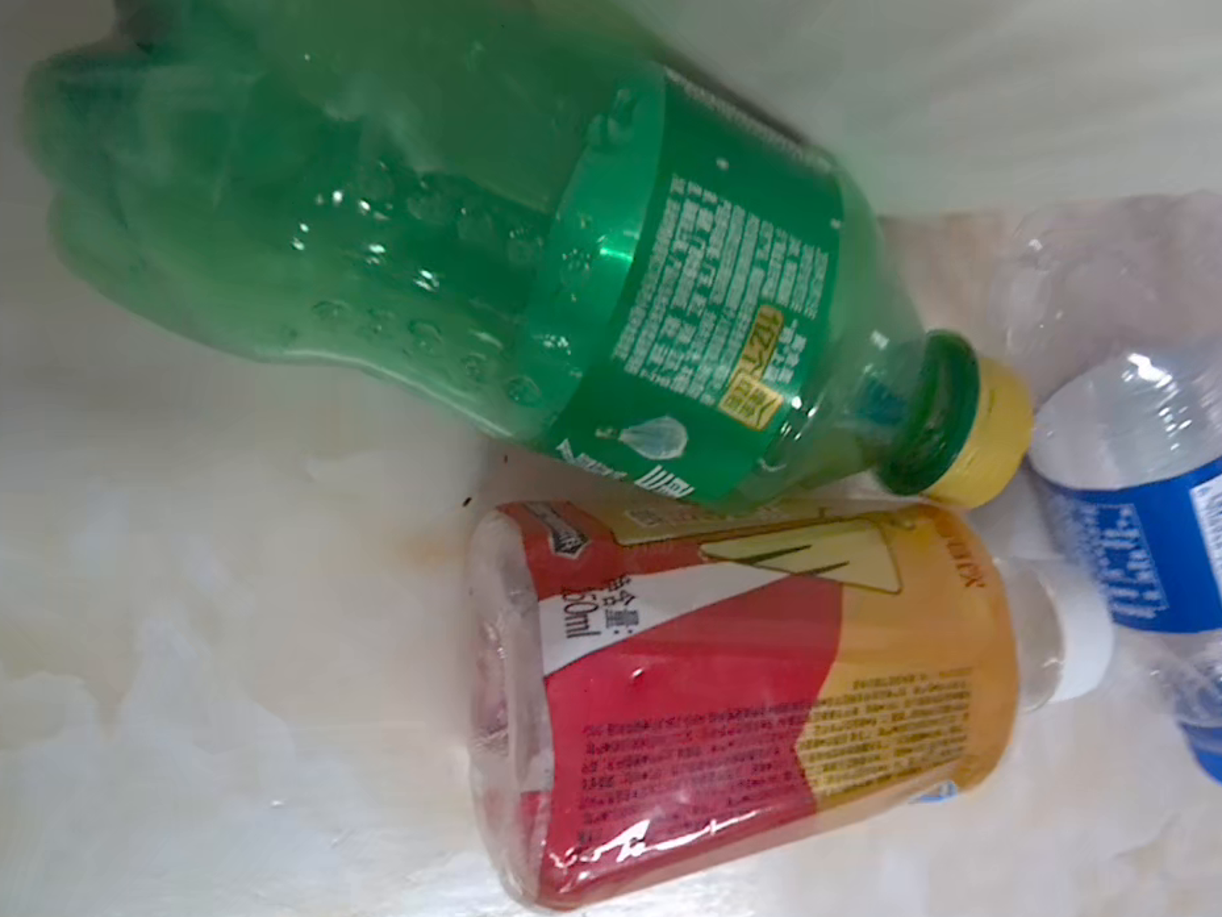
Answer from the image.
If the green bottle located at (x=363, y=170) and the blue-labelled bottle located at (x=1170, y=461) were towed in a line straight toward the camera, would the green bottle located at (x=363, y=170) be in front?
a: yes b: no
a
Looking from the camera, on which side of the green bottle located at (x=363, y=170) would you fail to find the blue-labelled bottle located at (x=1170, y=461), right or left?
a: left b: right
a
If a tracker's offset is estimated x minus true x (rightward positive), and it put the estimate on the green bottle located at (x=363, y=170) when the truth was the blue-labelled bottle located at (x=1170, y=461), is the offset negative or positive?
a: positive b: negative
b
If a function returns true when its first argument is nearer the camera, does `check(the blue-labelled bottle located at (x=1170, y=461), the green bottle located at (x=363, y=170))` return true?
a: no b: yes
a
